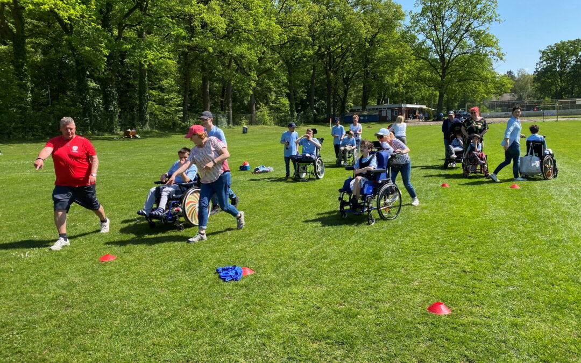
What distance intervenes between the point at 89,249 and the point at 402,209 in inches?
236

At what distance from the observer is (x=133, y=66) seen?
40.3m

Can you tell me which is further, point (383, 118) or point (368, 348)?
point (383, 118)

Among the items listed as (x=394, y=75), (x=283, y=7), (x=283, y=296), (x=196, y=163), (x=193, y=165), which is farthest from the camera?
(x=394, y=75)

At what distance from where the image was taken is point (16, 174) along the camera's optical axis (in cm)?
1470

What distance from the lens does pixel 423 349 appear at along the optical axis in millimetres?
3246

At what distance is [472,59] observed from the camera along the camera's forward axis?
55.0 metres

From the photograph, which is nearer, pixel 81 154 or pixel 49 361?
pixel 49 361

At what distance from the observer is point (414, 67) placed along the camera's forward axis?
211 feet

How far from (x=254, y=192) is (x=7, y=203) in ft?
21.4

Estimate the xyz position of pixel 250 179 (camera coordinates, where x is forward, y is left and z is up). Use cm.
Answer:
(1275, 138, 7)

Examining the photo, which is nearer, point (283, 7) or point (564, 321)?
point (564, 321)

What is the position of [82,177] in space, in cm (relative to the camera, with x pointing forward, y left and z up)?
(620, 349, 7)

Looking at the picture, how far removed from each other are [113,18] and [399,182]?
31679 millimetres

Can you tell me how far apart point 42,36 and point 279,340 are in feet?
139

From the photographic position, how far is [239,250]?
19.2 feet

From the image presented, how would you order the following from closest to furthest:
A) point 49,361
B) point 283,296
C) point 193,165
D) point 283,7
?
point 49,361
point 283,296
point 193,165
point 283,7

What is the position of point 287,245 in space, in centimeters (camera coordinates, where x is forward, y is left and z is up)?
(599, 6, -104)

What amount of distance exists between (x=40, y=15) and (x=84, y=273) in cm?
3338

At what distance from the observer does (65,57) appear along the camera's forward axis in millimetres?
36312

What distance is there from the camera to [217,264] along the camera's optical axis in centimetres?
527

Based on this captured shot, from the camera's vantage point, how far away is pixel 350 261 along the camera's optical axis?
5.22 meters

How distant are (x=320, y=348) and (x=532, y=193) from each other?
8.05 meters
